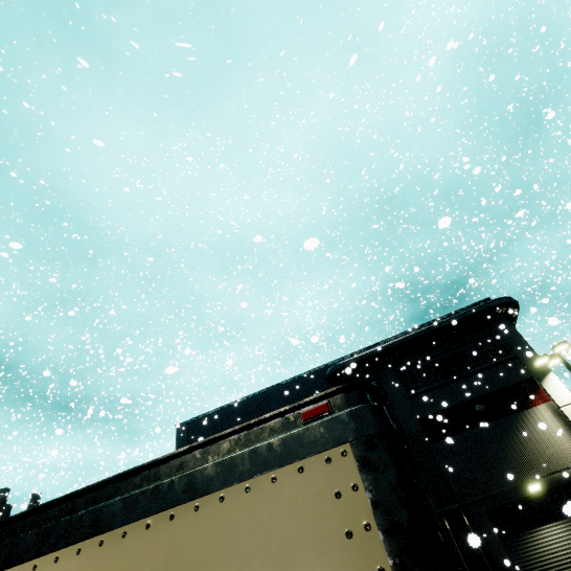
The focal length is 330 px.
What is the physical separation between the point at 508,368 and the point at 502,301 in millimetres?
4135

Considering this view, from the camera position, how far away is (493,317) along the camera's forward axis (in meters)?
22.0

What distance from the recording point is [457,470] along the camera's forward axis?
1826 cm

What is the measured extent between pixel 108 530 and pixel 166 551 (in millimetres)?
330

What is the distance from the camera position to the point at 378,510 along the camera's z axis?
1.18m

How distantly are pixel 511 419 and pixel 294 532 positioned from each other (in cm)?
2244

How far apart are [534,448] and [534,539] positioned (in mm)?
4023

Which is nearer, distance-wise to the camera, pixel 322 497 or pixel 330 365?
pixel 322 497

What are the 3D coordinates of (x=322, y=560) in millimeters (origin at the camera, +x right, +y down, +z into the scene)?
(128, 947, 1162)

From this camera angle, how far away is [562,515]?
16050 mm

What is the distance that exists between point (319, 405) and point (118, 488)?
1081mm

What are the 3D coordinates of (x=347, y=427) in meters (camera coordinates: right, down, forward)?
(0.25, 0.58, 1.37)

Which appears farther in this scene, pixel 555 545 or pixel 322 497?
pixel 555 545

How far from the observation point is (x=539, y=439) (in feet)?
58.0

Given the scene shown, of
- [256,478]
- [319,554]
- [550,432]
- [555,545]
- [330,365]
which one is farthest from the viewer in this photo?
[330,365]

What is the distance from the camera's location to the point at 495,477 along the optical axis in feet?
57.4

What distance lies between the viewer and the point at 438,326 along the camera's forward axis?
71.7 feet

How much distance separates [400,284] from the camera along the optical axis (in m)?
6.71

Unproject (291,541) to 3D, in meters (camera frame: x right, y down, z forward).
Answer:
(0.02, 0.93, 1.23)

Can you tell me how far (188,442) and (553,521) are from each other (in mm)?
22084

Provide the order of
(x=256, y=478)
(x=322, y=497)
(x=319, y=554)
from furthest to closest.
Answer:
(x=256, y=478) → (x=322, y=497) → (x=319, y=554)

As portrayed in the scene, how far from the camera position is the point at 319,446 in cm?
137

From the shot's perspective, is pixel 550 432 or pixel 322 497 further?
pixel 550 432
